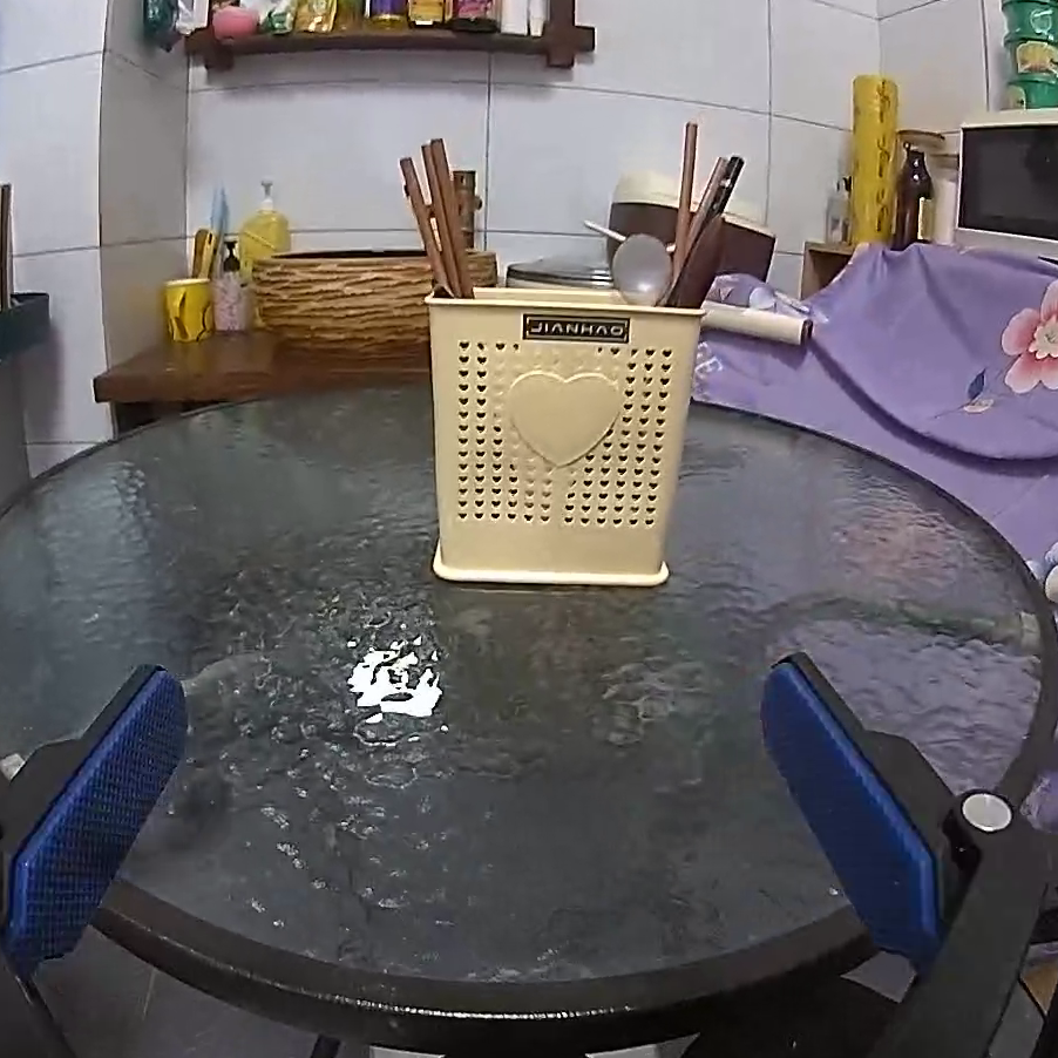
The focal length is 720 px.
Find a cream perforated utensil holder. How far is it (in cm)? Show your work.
Pixel: (557, 439)
Edge pixels: (434, 434), (682, 439)
Apparent span = √((682 - 434)² + (439 - 434)²) = 248 px
Physical span ≈ 13.1 cm
Distance = focal length × physical span / apparent span = 720 × 13.1 / 248 = 38.0 cm
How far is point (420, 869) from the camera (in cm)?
20.9
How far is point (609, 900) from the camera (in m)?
0.196
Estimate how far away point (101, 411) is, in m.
0.995
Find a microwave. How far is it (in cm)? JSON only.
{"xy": [1051, 178], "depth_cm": 77.2}
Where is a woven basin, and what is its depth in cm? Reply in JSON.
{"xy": [338, 297], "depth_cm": 95.4}
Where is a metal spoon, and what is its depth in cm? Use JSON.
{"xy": [641, 265], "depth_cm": 39.8}
